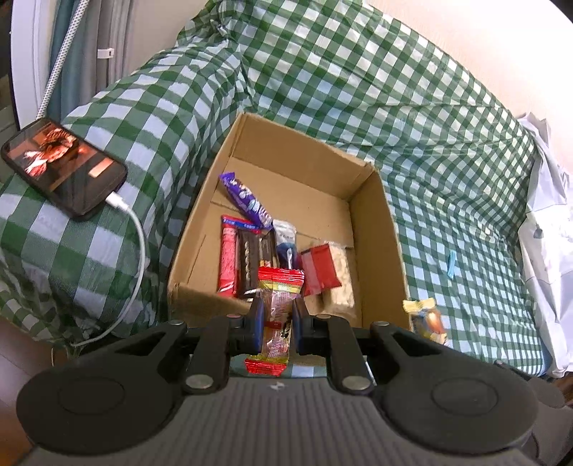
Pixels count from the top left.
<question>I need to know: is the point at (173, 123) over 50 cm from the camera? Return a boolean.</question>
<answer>False</answer>
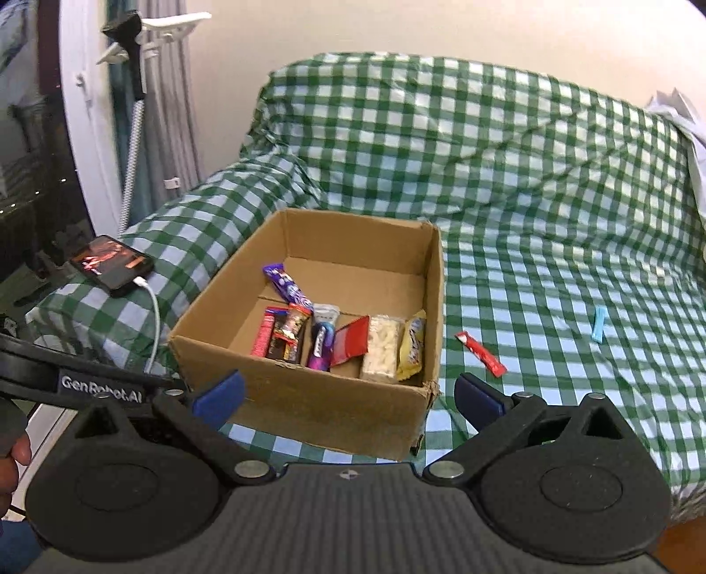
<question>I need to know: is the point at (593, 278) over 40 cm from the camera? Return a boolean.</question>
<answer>True</answer>
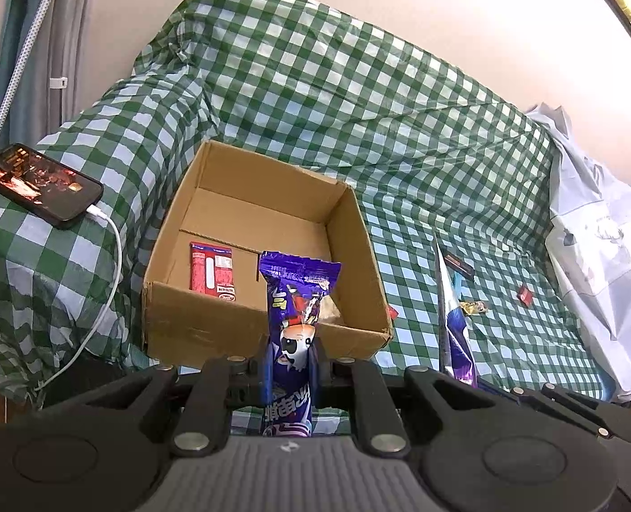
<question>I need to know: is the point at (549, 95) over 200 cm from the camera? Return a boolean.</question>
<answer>False</answer>
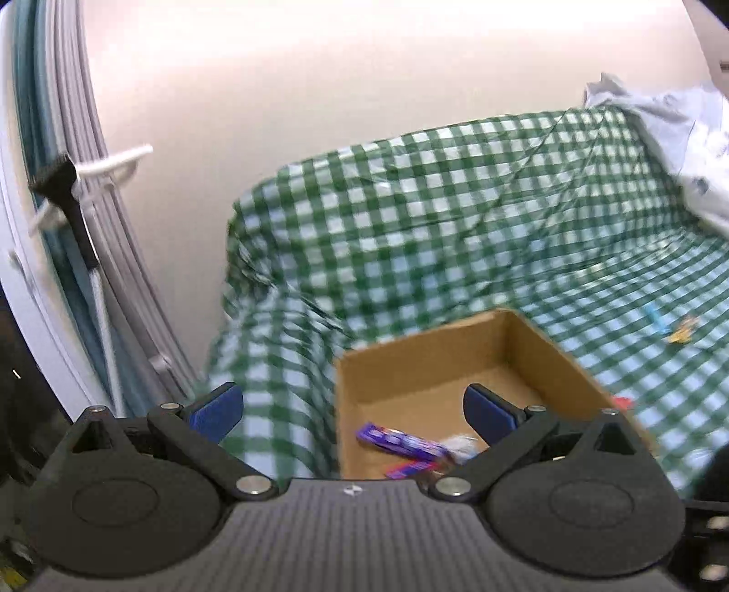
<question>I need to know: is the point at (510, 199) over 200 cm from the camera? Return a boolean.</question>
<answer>False</answer>
